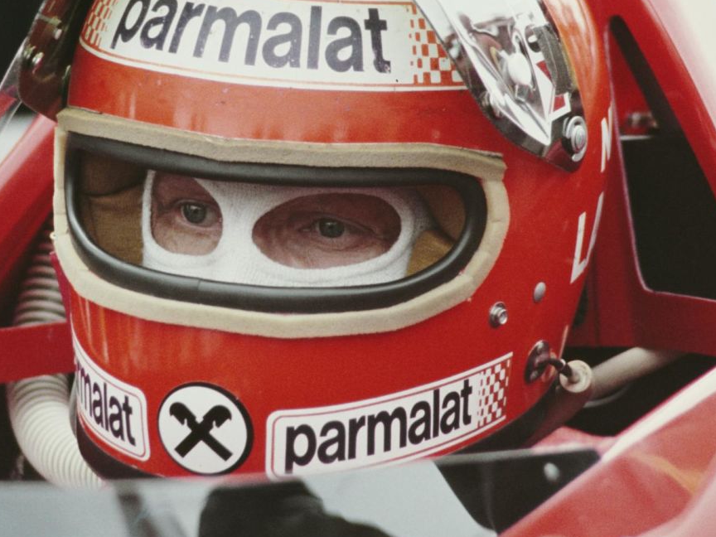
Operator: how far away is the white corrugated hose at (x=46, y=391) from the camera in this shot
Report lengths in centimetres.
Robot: 122.3
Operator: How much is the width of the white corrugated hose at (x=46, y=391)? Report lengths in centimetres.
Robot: 3.1
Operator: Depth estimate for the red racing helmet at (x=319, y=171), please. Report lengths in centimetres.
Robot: 99.7
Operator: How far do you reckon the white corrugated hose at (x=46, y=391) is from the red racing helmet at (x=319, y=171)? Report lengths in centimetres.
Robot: 28.8
